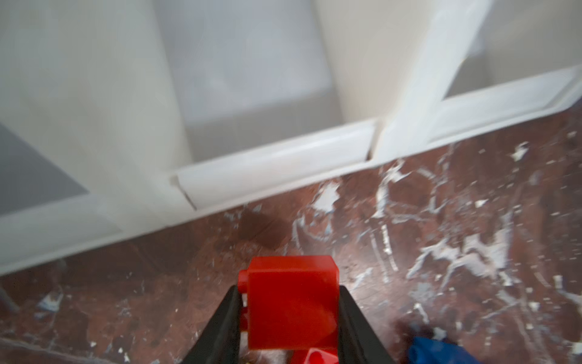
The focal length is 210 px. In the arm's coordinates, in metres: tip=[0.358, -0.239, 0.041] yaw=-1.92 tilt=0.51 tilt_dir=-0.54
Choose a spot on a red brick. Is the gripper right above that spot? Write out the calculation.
Red brick: pixel (293, 315)
Spot straight below the gripper: (288, 299)
Gap right in the picture: about 0.001 m
Gap up in the picture: about -0.001 m
Picture right, in the arm's axes = (cos(yaw), sin(yaw)) = (cos(-1.92), sin(-1.92)) = (-0.342, -0.940)
Picture up, in the arm's axes = (-sin(yaw), cos(yaw)) = (0.940, -0.342)
Move = gap right * picture right + gap up * picture up = 0.001 * (-0.342, -0.940) + (-0.001) * (0.940, -0.342) = (-0.001, -0.001) m
Target = tip + move = (0.358, -0.239) + (-0.001, -0.001) = (0.357, -0.240) m
Length of the move = sqrt((-0.001)^2 + (-0.001)^2) = 0.001 m
Lined up (within 0.02 m)? 0.001 < 0.02, so yes
